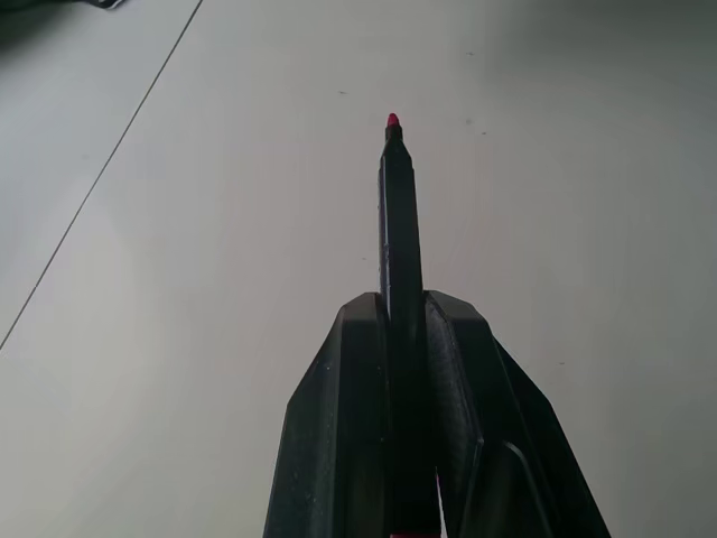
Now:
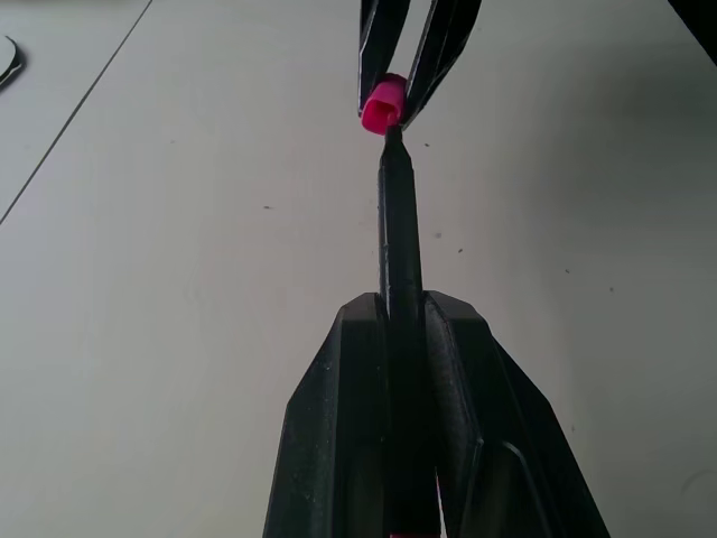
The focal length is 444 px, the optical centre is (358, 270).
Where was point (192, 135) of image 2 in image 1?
[282, 31]
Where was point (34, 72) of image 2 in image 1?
out of view
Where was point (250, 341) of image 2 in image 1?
[320, 176]
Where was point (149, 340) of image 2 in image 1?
[250, 170]
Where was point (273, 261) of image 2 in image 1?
[340, 126]
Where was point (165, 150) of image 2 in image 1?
[261, 41]
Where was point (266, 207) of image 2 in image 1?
[337, 89]
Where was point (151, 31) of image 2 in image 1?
out of view
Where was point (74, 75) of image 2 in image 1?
out of view
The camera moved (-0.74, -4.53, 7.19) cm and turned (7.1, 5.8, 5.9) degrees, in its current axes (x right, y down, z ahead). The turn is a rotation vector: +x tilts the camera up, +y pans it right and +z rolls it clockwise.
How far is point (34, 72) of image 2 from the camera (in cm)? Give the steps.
Match in image 1: out of view, so can't triangulate
Depth by eye: about 27.1 cm
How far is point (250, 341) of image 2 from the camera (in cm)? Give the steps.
Match in image 1: (320, 176)
Lens distortion: small
Without the rotation = (320, 176) rotated by (-7.1, -5.8, -5.9) degrees = (269, 238)
Disparity in y = 238 - 341 = -103 px
Pixels from centre = 238 - 270 = -32 px
Depth = (focal length * move down - pixels from centre * move ahead) / disparity = (444 * (-4.53) - (-32) * 7.19) / (-103) = (-2011.32 - (-230.08)) / (-103) = -1781.24 / (-103) = 17.3 cm
